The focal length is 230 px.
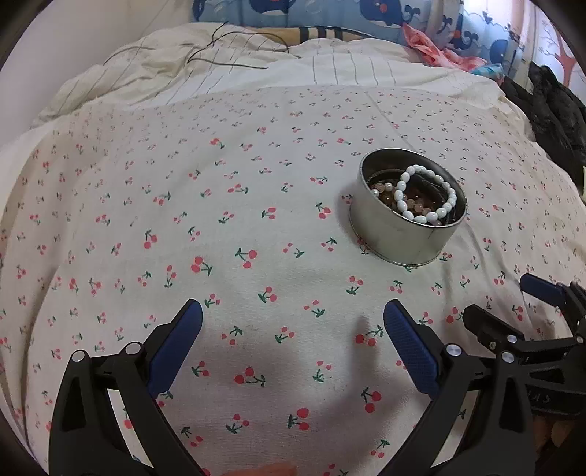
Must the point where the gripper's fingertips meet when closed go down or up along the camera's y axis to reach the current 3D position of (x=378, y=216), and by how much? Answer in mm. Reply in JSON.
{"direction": "up", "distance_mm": 50}

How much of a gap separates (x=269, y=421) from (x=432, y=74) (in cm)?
82.6

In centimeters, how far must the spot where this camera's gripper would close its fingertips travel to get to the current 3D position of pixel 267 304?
1.9

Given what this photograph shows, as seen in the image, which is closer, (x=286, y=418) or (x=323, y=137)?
(x=286, y=418)

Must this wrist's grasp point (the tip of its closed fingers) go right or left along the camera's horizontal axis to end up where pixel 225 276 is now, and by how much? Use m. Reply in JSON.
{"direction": "left", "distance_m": 0.046}

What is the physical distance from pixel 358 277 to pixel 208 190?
5.94 inches

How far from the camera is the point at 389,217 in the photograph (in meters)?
0.131

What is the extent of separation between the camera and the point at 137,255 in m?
0.164

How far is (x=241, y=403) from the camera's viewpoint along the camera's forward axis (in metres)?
0.103

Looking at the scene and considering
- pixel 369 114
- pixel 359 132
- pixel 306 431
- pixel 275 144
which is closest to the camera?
pixel 306 431

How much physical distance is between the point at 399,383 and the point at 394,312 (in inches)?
2.21

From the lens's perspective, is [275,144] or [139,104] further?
[139,104]

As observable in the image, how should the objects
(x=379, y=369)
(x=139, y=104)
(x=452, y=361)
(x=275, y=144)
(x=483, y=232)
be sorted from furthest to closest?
(x=139, y=104), (x=275, y=144), (x=483, y=232), (x=379, y=369), (x=452, y=361)

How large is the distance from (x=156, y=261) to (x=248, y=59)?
0.658 meters

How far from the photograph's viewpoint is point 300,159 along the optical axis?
0.230 m

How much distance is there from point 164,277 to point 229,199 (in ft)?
0.282

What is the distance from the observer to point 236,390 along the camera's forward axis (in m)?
0.110

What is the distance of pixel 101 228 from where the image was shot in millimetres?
173

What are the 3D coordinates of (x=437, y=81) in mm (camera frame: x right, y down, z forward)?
(435, -471, 444)

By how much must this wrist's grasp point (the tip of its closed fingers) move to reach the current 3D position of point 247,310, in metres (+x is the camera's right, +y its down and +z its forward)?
(-0.028, 0.011, 0.008)

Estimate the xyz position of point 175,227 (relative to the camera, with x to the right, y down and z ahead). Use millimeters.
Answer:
(-99, -10, 176)

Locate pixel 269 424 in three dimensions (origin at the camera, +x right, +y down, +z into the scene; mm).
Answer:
(-12, 101, 93)

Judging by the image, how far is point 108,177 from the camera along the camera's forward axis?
213 millimetres

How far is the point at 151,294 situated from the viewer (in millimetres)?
150

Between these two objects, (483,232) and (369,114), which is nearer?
(483,232)

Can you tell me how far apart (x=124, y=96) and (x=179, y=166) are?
1.529 feet

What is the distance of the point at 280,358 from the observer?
0.402 feet
